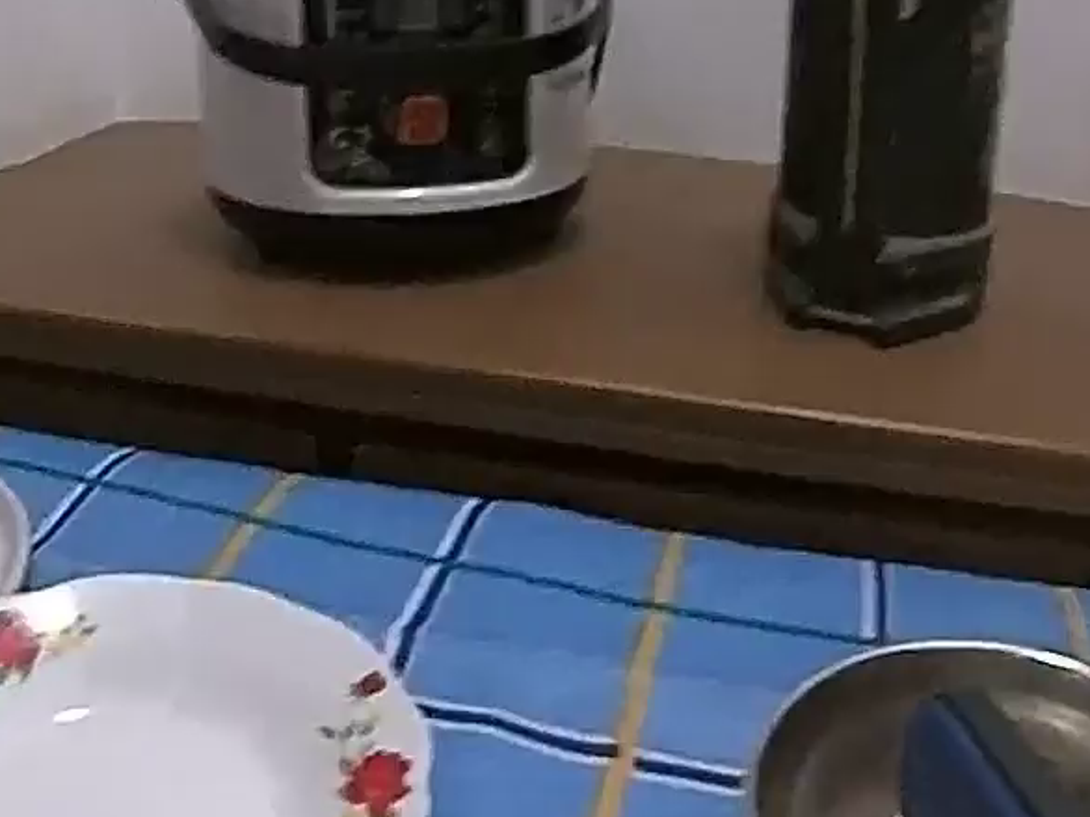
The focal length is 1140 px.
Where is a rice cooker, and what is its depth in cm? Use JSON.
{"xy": [397, 6], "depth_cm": 51.4}
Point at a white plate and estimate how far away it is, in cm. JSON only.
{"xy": [190, 771], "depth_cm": 32.5}
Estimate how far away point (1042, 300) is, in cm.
55.6
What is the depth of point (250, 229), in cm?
58.8
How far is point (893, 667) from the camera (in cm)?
28.0
